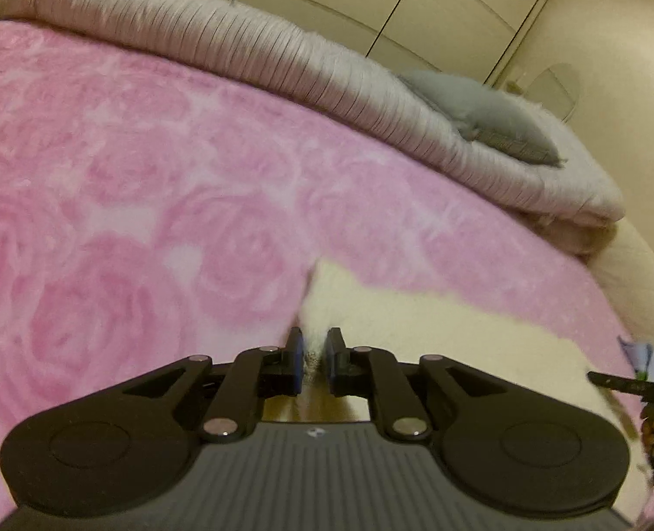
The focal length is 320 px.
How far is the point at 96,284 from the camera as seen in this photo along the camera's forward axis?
137 millimetres

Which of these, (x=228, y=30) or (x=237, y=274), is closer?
(x=237, y=274)

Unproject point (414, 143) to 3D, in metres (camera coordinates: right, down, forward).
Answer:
(0.159, -0.219, 0.545)

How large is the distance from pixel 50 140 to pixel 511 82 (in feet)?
7.085

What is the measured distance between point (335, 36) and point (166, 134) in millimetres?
1683

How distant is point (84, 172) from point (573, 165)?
1.042m

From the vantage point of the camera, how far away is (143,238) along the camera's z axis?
0.572 feet

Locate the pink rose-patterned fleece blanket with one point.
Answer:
[149, 197]

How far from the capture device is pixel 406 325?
0.733ft

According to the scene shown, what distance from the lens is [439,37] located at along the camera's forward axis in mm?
1483

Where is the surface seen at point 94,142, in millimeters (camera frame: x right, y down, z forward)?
(-189, -101, 203)

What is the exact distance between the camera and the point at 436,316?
9.75 inches

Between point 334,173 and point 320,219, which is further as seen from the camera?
point 334,173

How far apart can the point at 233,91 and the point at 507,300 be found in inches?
18.09

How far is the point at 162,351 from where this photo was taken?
0.445ft

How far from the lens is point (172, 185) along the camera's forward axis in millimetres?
218

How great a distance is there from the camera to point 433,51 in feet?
5.094

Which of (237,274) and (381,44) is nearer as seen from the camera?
(237,274)
